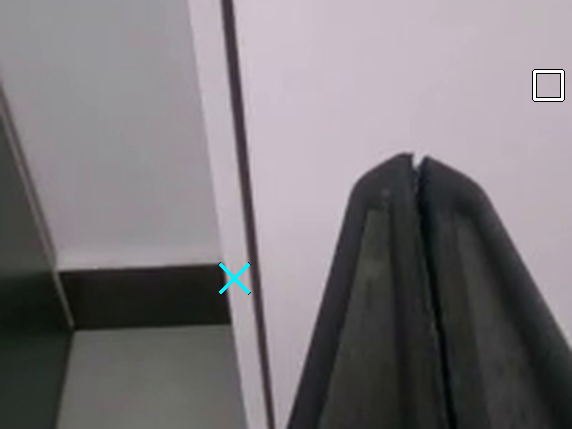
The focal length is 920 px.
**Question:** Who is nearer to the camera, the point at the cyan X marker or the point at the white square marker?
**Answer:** The point at the white square marker.

